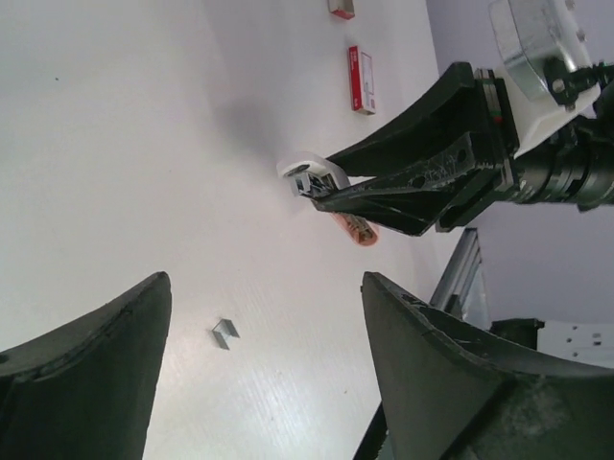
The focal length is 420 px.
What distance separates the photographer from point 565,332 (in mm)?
530

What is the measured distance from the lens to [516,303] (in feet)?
3.00

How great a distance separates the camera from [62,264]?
19.4 centimetres

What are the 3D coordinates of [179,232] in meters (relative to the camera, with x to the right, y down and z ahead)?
(-0.080, 0.002, 0.255)

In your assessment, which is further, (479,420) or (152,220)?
(152,220)

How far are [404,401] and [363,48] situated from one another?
45.7 centimetres

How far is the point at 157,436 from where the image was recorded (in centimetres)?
23.5

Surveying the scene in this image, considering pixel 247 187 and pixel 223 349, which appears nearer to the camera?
pixel 223 349

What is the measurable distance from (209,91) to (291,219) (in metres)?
0.13

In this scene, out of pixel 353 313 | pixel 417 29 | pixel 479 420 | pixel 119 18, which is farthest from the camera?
pixel 417 29

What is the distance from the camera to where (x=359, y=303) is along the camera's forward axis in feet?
1.48

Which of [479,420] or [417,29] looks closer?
[479,420]

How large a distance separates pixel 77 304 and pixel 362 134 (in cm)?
35.6

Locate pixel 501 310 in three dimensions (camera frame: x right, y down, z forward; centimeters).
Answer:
(42.1, 17.5, 93.8)

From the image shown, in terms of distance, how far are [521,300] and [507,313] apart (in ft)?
0.15

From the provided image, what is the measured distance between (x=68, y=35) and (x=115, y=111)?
0.138 feet

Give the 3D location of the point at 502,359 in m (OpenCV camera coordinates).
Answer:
(0.033, 0.022, 0.073)

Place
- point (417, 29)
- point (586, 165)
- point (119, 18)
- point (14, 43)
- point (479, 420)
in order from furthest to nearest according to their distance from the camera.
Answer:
point (417, 29) → point (586, 165) → point (119, 18) → point (14, 43) → point (479, 420)

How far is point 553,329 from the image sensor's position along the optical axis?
54.1 cm

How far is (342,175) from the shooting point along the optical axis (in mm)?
308

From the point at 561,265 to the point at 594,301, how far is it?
92 mm

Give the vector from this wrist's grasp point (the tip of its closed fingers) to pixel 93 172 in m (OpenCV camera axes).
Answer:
(-0.098, -0.049, 0.061)

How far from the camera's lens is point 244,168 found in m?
0.31

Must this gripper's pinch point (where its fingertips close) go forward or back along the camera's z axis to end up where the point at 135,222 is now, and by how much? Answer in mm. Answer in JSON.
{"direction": "forward", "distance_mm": 81}

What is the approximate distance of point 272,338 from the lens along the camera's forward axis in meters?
0.33

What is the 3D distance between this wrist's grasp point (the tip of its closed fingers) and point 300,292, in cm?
21.7

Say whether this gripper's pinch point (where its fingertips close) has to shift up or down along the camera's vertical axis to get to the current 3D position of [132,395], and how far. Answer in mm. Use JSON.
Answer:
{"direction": "down", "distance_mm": 25}
